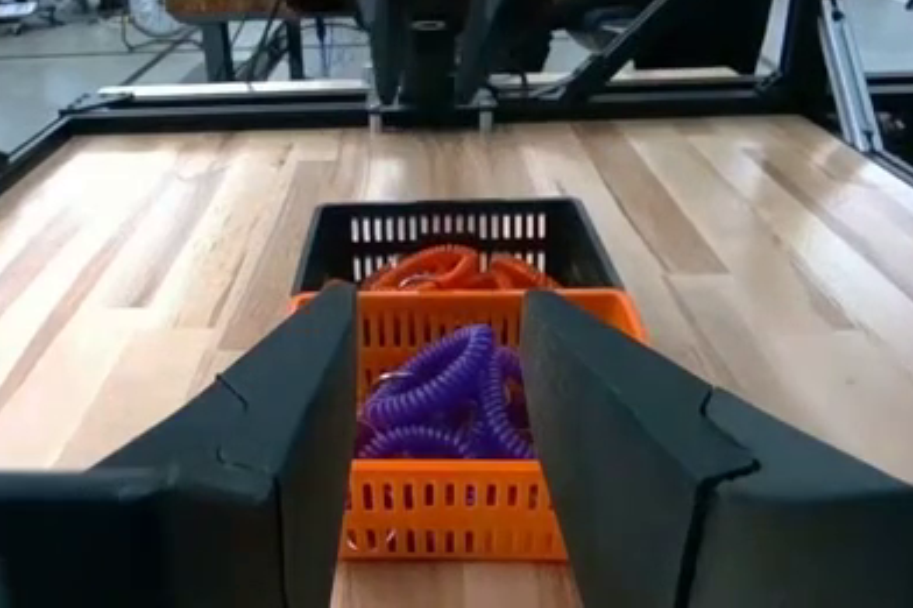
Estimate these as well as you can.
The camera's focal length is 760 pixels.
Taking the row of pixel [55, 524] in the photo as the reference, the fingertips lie above it.
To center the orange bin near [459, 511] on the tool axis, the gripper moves 16 mm right and 142 mm down.
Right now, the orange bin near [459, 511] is 185 mm from the gripper tips.
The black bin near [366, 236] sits 355 mm from the gripper's fingertips.
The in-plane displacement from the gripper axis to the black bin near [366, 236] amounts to 23 mm left and 126 mm down.
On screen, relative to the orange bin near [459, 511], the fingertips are higher.
